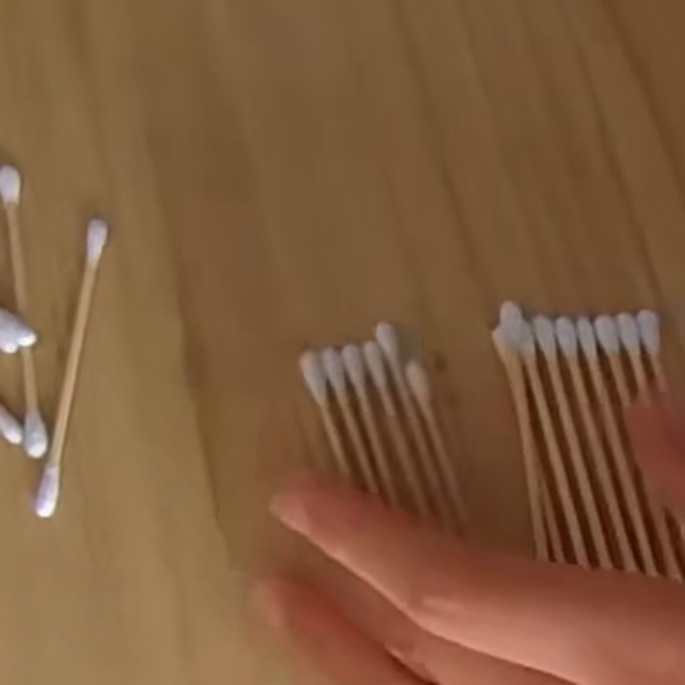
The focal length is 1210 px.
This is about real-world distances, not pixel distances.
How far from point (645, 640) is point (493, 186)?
0.441ft

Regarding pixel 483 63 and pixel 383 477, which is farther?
pixel 483 63

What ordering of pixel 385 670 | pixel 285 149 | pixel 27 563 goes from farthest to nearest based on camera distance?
pixel 285 149
pixel 27 563
pixel 385 670

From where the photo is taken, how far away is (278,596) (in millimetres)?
267

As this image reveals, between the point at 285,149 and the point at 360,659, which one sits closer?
the point at 360,659

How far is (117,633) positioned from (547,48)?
182 mm

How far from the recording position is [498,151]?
311mm

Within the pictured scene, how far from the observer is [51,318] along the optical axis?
292 millimetres

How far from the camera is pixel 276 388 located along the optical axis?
0.961ft

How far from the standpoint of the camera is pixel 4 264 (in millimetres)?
294

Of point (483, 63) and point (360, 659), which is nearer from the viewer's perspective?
point (360, 659)

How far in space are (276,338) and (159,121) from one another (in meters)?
0.066

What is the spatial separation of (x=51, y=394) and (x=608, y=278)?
139mm

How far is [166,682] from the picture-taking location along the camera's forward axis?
27.8 centimetres

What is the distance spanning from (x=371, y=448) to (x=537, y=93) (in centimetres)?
10.4

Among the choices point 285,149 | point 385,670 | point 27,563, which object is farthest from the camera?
point 285,149

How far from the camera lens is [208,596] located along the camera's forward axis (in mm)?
283

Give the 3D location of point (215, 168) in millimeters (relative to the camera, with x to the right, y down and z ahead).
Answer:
(-32, -45, 309)

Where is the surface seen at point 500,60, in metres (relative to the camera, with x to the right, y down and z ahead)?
(0.042, -0.075, 0.316)

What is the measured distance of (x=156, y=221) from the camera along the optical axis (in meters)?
0.303

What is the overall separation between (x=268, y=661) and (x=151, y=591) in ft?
0.103

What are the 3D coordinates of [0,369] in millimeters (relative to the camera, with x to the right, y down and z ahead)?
(-81, 6, 288)

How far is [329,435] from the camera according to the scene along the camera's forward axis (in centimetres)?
28.9
